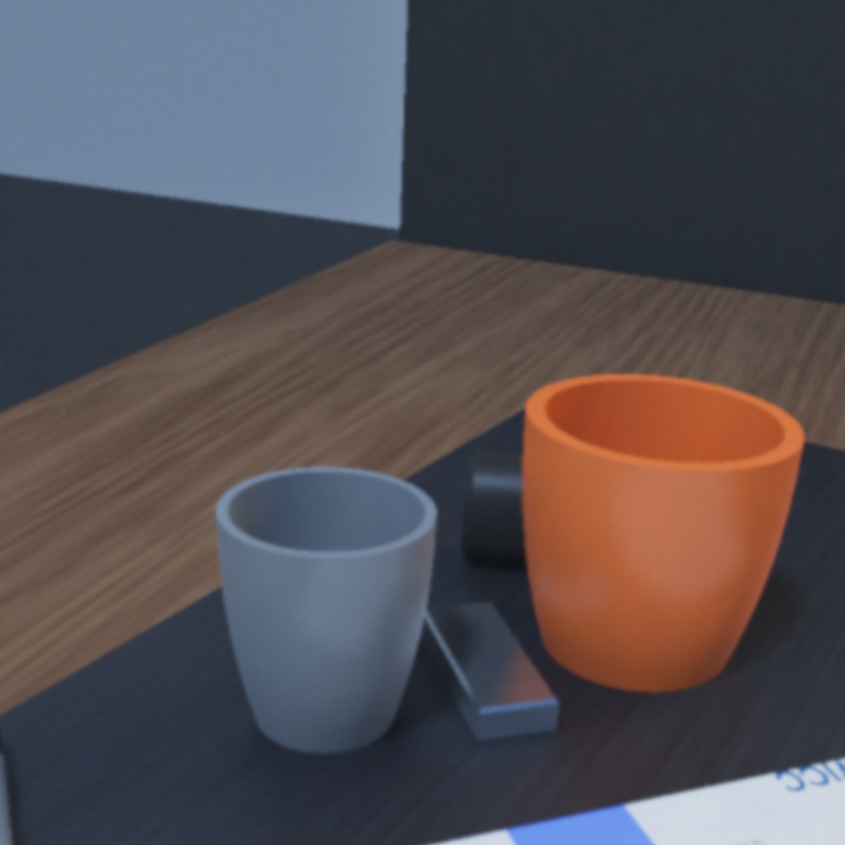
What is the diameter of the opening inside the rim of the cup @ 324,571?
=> 43 millimeters.
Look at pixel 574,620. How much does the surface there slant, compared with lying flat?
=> 77°.
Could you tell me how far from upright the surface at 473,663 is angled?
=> 90°.
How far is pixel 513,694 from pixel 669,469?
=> 64 millimeters.
